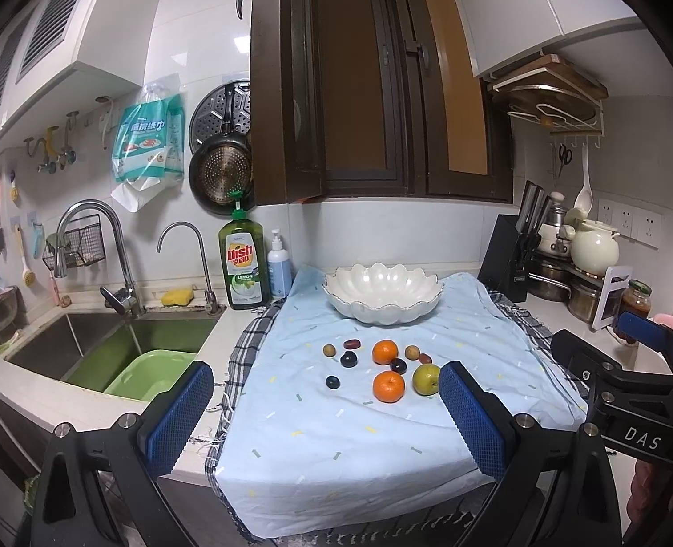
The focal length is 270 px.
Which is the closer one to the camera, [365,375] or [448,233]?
[365,375]

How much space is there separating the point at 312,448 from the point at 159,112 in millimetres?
861

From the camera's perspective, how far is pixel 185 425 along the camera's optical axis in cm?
7.7

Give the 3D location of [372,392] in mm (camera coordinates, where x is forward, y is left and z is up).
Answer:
(378, -55, -176)

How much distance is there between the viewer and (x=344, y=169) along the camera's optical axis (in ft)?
2.740

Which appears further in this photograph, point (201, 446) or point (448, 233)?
point (448, 233)

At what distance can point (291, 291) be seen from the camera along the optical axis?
0.715m

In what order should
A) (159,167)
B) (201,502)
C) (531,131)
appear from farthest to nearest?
1. (531,131)
2. (159,167)
3. (201,502)

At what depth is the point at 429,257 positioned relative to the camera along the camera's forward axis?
2.596 feet

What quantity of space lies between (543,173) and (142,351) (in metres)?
1.442

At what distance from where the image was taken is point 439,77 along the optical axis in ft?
2.197

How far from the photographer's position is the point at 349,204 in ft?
2.369

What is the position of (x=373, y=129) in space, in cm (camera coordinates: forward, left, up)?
(80.0, -12.5, 47.1)

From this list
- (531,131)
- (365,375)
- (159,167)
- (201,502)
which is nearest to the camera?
(201,502)

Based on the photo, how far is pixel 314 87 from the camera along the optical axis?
0.591 m

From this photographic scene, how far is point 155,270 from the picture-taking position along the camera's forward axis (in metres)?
0.728

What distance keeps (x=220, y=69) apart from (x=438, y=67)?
66.7cm

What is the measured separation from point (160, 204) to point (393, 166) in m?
0.741

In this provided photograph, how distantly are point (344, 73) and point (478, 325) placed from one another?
0.842m

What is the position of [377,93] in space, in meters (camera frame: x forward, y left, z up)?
(0.756, -0.140, 0.596)

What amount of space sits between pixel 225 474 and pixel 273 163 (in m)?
0.452

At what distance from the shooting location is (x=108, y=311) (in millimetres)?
680
